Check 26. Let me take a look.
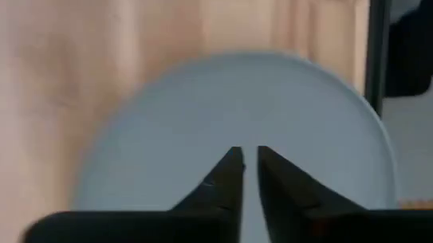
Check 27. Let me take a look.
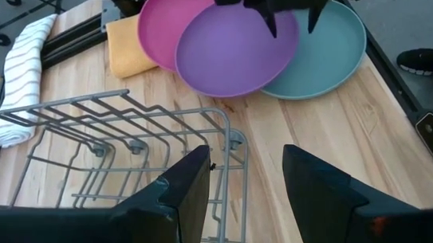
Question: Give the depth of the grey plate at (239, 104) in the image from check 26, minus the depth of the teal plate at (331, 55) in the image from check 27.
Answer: -7.0 in

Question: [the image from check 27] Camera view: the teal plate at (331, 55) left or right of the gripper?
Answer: right

